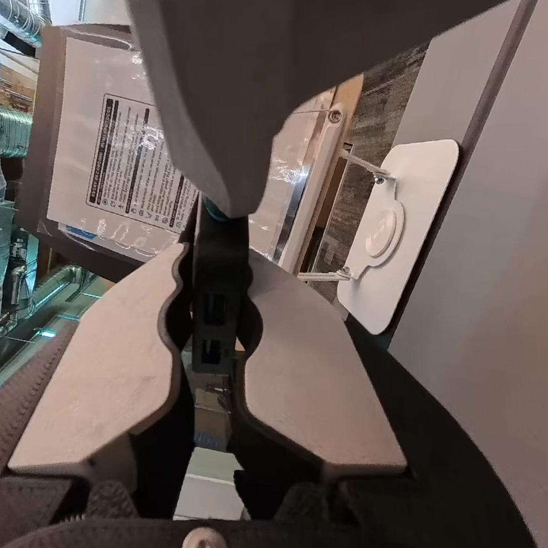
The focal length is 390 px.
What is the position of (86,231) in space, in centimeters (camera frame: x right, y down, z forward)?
(-23.3, -5.2, 44.4)

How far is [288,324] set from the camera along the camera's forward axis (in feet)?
0.316

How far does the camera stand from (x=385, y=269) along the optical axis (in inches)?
19.38

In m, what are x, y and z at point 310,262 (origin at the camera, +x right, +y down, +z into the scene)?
(0.245, -0.078, 3.041)

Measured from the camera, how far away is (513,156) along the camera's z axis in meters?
0.356

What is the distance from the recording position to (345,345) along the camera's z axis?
0.302ft

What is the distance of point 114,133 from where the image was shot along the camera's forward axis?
0.420 m

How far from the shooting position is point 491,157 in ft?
1.249

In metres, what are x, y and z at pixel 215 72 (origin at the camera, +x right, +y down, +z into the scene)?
(-0.007, -0.023, 0.045)

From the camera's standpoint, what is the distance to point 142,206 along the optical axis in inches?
17.05

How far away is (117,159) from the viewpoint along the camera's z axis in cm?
42.6

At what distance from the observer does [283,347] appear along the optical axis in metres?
0.089
